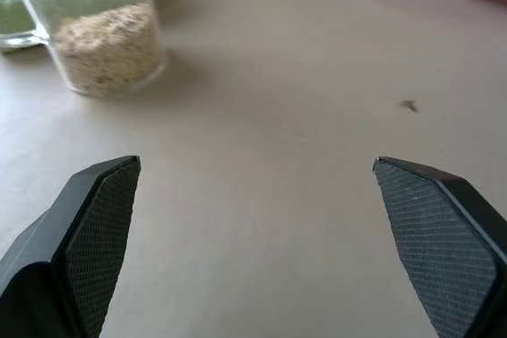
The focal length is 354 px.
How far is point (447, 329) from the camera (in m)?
0.070
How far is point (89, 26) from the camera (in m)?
0.188
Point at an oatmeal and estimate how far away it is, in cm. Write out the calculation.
Pixel: (107, 46)
Opposite edges: (62, 63), (155, 35)
Span in pixels = sqrt((155 - 62)^2 + (63 - 35)^2) = 97 px
True span: about 5.4 cm
Depth = focal length * true span / span in pixels = 354 * 5.4 / 97 = 19.7 cm
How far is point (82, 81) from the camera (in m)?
0.194
